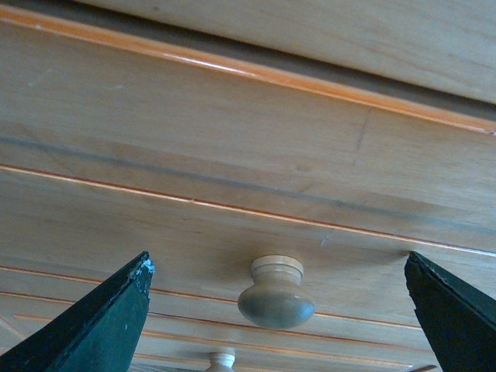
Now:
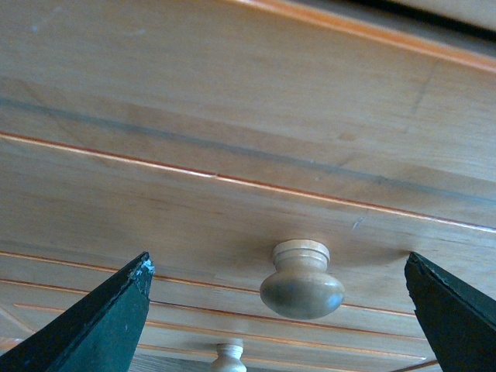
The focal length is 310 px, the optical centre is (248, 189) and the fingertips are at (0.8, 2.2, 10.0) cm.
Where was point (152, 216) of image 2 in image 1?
[139, 235]
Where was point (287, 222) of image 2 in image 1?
[261, 240]
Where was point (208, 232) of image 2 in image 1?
[191, 249]
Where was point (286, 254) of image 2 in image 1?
[262, 269]
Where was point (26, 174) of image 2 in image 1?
[23, 199]
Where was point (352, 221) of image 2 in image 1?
[319, 239]
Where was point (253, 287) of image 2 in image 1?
[236, 299]
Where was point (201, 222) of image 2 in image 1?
[183, 240]
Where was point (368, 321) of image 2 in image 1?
[350, 330]
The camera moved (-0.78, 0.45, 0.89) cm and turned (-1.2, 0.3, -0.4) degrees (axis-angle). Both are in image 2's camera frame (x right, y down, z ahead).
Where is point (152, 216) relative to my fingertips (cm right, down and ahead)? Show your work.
In image 1: (139, 235)
Lens distortion: small
With the camera's turn undone = (139, 235) rotated by (1.2, -0.3, 0.4) degrees = (137, 228)
Parallax in x = 137 − 152 = -15 px
Pixels from centre = 137 − 248 = -111 px
Depth = (focal length × move right − pixels from centre × move ahead) ÷ parallax = (310 × (-0.78) − (-111) × 0.89) ÷ (-15) = (-241.8 − (-98.79)) ÷ (-15) = -143.01 ÷ (-15) = 9.5 cm
Right of the camera = (x − centre x) × depth ÷ focal length = (152 − 248) × 9.5 ÷ 310 = -2.9 cm
Down from the camera = (y − centre y) × depth ÷ focal length = (216 − 189) × 9.5 ÷ 310 = 0.8 cm
Offset = (right, down, depth) − fingertips = (-2.9, 0.8, 9.5) − (0.8, 2.2, 10.0) = (-3.7, -1.4, -0.5) cm
Would closing now pinch that exact spot? maybe
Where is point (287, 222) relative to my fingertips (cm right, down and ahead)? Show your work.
In image 1: (261, 240)
Lens distortion: small
With the camera's turn undone = (261, 240) rotated by (1.2, -0.3, 0.4) degrees = (259, 233)
Parallax in x = 259 − 287 = -28 px
Pixels from centre = 259 − 248 = 11 px
Depth = (focal length × move right − pixels from centre × move ahead) ÷ parallax = (310 × (-0.78) − 11 × 0.89) ÷ (-28) = (-241.8 − 9.79) ÷ (-28) = -251.59 ÷ (-28) = 9.0 cm
Right of the camera = (x − centre x) × depth ÷ focal length = (287 − 248) × 9.0 ÷ 310 = 1.1 cm
Down from the camera = (y − centre y) × depth ÷ focal length = (222 − 189) × 9.0 ÷ 310 = 1.0 cm
Offset = (right, down, depth) − fingertips = (1.1, 1.0, 9.0) − (0.8, 2.2, 10.0) = (0.3, -1.2, -1.0) cm
Would closing now pinch that exact spot? maybe
